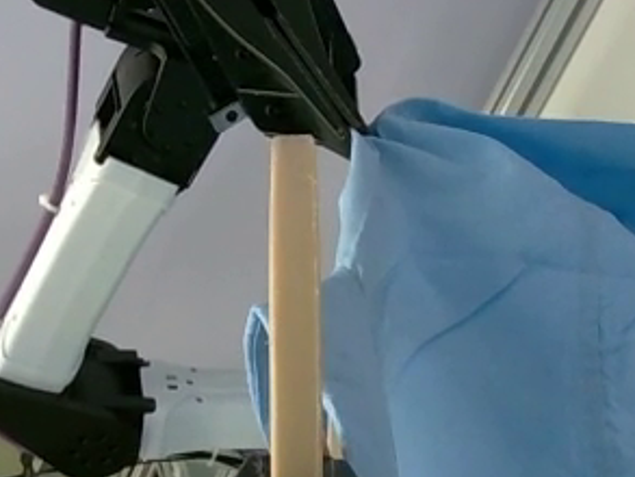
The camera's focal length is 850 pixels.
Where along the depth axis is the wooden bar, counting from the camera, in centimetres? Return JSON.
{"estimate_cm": 11.4}
